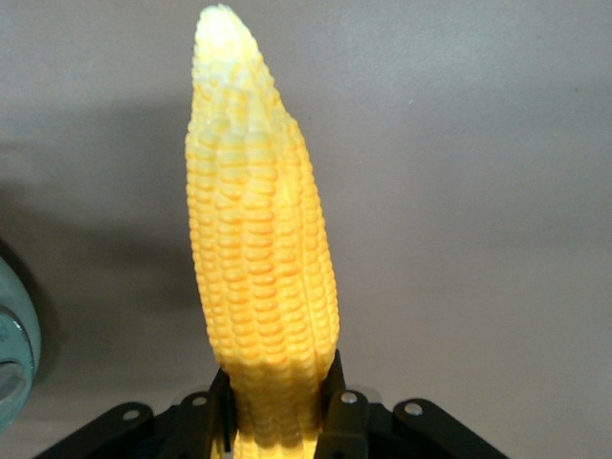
1. What's the depth of point (x=259, y=391) in this frame (centimetres)? Just the number.
12.4
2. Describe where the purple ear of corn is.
The ear of corn is yellow, not purple, and it is between the black gripper fingers.
3. Looking at this photo, is the corn @ (x=257, y=258) or point (x=465, y=275) farther from where the picture was taken?
point (x=465, y=275)
4. I want to know how far point (x=280, y=337) is from the camera. (Unit: centimetres) Just the number.
11.8
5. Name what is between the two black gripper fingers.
a yellow ear of corn
6. Which is further into the scene, point (x=170, y=47) or point (x=507, y=435)?
point (x=507, y=435)
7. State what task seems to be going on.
The gripper seems to be picking up or holding an item of food, or a model of one, over a plain grey surface.
